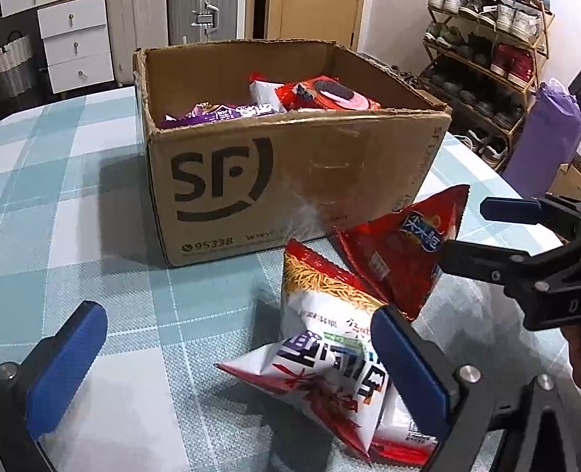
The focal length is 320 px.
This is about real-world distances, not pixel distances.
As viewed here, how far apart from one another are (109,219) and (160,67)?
158mm

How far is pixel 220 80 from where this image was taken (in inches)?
11.60

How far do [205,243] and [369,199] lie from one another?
0.447ft

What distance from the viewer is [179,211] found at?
0.187 m

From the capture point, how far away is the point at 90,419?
139mm

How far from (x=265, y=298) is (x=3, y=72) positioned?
6.709ft

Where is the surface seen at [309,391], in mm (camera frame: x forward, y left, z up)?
(141, -11, -75)

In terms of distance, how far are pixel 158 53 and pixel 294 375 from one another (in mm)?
297

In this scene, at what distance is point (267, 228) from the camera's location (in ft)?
0.763

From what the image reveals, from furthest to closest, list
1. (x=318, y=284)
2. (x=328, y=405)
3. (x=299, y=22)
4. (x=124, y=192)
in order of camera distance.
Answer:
(x=299, y=22), (x=124, y=192), (x=318, y=284), (x=328, y=405)

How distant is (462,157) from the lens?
0.436m

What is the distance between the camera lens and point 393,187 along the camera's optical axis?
25.7 centimetres

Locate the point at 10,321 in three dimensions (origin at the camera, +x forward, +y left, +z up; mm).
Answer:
(161, 204, -71)

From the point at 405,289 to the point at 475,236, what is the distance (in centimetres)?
15.6

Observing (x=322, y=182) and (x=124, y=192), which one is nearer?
(x=322, y=182)

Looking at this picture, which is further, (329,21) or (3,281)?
(329,21)

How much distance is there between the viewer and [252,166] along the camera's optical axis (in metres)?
0.183

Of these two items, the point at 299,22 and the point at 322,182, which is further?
the point at 299,22

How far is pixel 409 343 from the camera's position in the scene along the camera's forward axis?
8.9 centimetres

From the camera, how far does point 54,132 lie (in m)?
0.339

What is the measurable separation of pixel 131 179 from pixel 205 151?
176 millimetres

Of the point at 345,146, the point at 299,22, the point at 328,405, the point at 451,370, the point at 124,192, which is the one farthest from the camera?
the point at 299,22

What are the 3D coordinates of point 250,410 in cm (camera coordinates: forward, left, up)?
(16.8, 2.0, -10.5)
